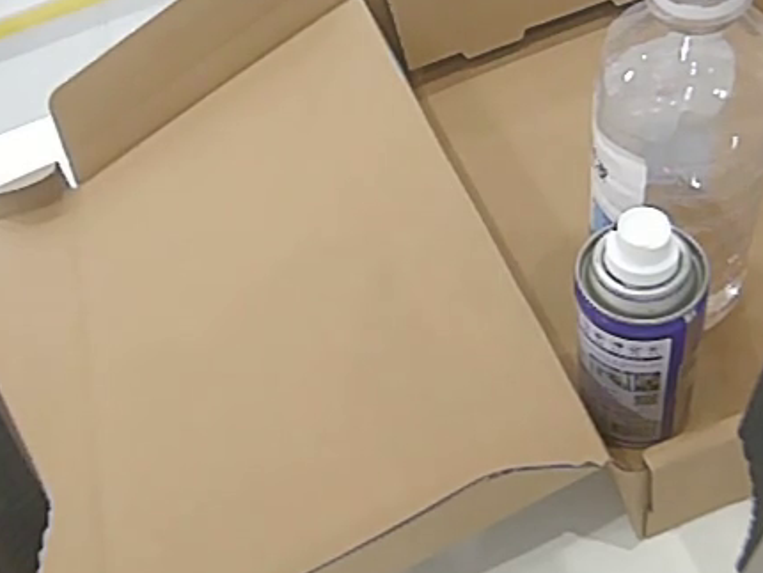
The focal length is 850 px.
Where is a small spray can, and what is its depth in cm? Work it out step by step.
Position in the image: (641, 277)
Endpoints: (579, 326), (701, 326)
Span in pixels = 701 - 579 = 122 px
Real span ≈ 4.0 cm
Distance from the camera = focal length * real span / span in pixels = 850 * 4.0 / 122 = 27.9 cm
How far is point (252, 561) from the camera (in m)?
0.319
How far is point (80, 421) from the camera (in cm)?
40.6
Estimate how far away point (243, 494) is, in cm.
33.9
